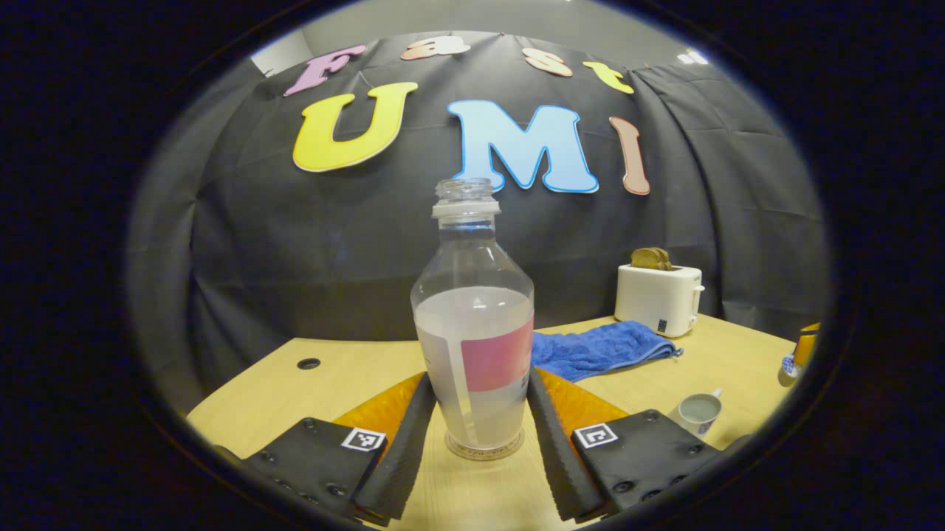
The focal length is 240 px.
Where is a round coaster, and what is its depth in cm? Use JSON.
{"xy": [467, 450], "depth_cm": 13.5}
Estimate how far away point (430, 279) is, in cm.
10.1
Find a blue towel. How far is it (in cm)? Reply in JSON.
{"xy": [622, 344], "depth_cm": 36.2}
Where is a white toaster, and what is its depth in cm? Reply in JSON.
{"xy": [658, 293], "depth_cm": 39.5}
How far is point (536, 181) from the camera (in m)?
0.510
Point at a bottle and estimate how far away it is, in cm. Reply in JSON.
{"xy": [474, 290], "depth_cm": 9.4}
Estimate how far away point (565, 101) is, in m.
0.494
